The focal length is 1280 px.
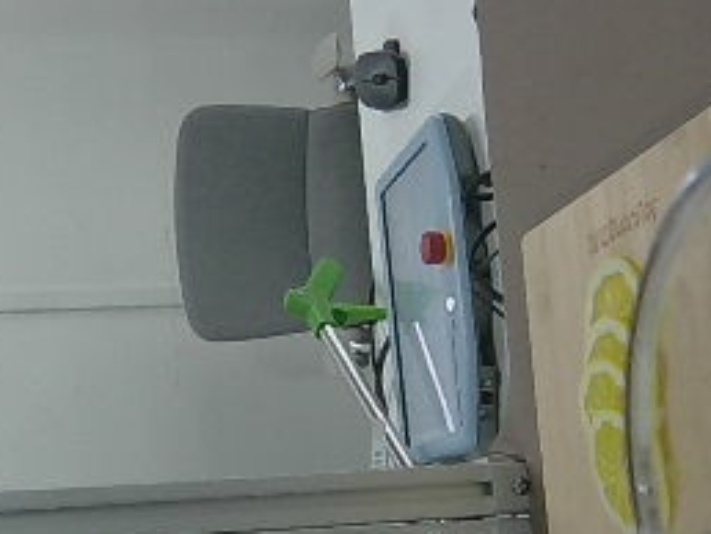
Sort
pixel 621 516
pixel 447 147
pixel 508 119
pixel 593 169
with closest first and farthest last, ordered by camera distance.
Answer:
pixel 621 516, pixel 593 169, pixel 508 119, pixel 447 147

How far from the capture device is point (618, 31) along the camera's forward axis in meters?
0.609

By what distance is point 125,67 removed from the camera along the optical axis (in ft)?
9.113

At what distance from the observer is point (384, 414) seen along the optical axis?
120.9 centimetres

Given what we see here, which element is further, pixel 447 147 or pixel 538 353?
pixel 447 147

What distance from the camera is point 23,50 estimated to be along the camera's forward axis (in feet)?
8.979

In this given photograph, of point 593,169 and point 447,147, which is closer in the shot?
point 593,169

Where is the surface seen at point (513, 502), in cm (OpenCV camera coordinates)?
(8.7, 13.0, 70.3)

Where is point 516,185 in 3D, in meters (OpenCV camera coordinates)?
(0.091, -0.045, 0.739)

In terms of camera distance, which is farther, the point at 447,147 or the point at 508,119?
the point at 447,147

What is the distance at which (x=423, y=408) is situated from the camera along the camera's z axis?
3.920ft

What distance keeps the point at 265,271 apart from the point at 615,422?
1829 millimetres

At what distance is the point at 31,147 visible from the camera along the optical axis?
2689 mm

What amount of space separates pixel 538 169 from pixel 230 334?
168.5cm

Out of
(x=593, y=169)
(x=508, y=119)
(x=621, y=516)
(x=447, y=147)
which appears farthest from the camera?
(x=447, y=147)

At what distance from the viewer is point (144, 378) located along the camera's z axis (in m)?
2.624

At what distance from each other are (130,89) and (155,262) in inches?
15.10

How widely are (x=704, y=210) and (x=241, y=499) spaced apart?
30.9 cm

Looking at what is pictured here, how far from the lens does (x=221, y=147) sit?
2.352 m

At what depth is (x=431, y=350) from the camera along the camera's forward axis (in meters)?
1.155

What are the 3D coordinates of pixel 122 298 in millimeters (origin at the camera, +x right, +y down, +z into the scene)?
(-483, 65, 2645)

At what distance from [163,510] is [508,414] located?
0.211m

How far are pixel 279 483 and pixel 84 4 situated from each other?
2280 mm
